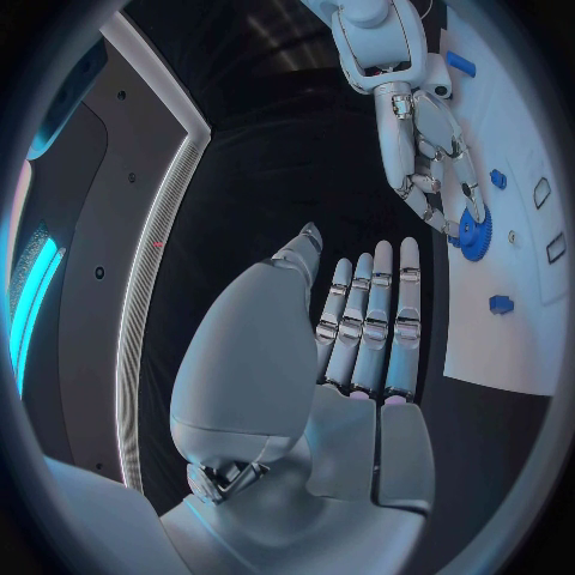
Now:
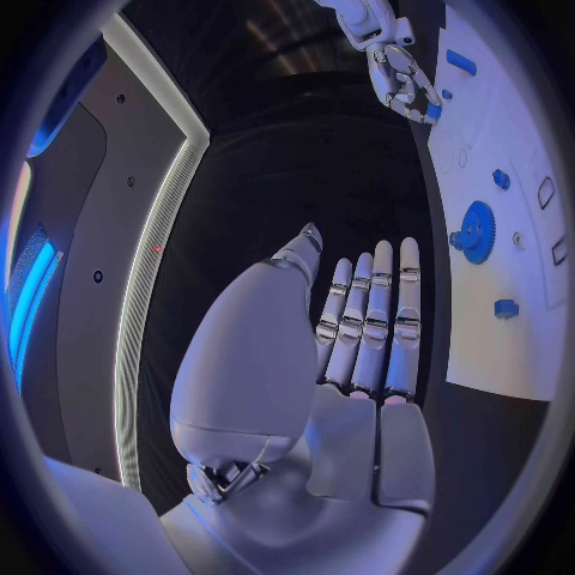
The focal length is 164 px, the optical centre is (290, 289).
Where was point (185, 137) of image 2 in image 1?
[186, 133]
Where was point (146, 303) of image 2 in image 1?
[147, 299]
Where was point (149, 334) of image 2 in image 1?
[150, 330]
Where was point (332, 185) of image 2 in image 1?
[333, 182]
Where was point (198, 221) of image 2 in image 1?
[199, 217]
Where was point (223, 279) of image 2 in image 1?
[224, 275]
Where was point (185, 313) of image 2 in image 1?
[186, 308]
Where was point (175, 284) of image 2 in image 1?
[176, 280]
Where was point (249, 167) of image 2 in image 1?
[250, 163]
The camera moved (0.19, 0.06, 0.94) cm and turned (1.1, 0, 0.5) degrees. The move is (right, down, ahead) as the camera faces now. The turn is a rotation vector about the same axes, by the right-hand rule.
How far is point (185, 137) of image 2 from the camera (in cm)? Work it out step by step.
In image 1: (186, 133)
Lens distortion: too large to triangulate
Depth ≈ 115.2 cm
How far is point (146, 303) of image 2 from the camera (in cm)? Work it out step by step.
In image 1: (147, 299)
Lens distortion: too large to triangulate
Depth ≈ 97.6 cm
